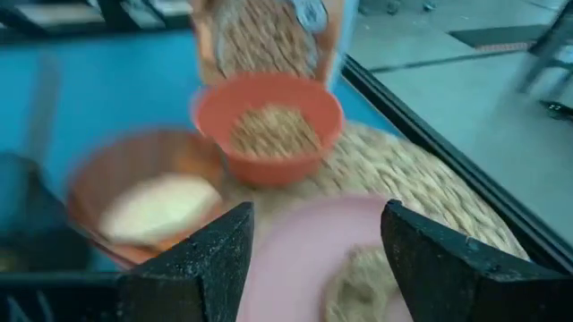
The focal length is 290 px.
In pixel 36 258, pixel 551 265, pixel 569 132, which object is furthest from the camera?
pixel 569 132

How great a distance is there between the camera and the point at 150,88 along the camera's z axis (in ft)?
1.46

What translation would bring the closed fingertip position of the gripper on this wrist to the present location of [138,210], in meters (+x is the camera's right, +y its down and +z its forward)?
(-0.111, 0.014, 0.082)

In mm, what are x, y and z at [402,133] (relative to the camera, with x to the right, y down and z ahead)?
(160, -40, 401)

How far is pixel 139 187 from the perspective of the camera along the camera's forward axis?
0.20 m

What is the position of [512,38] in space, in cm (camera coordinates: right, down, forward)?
(229.2, -126.4, 290.9)

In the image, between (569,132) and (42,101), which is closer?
(42,101)

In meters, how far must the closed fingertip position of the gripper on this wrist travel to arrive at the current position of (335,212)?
0.17

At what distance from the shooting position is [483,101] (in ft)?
6.79

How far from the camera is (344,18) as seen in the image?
33.4 centimetres

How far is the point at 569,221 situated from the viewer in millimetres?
1356

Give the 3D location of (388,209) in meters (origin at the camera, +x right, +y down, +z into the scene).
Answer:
(0.034, 0.016, 0.098)

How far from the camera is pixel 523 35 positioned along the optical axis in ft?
9.74

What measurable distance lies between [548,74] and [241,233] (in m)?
2.99

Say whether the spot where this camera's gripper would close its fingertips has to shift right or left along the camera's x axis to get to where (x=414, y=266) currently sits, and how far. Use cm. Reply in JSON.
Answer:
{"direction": "right", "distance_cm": 2.5}

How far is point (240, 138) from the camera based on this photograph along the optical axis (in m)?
0.32

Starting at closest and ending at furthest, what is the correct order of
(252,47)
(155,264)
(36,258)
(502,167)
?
(155,264)
(36,258)
(252,47)
(502,167)

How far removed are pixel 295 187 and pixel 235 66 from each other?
22.1 cm

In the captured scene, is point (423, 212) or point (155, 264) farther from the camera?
point (423, 212)

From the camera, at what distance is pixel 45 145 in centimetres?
34.6

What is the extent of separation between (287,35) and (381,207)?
0.815 feet

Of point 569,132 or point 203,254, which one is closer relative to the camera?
point 203,254

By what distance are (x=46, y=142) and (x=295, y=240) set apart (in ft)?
1.08

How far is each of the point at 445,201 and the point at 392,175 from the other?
6.1 centimetres

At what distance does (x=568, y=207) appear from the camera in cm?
141.2

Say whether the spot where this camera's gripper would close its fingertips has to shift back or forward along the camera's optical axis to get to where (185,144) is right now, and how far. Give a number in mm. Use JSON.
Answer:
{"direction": "forward", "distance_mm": 100}
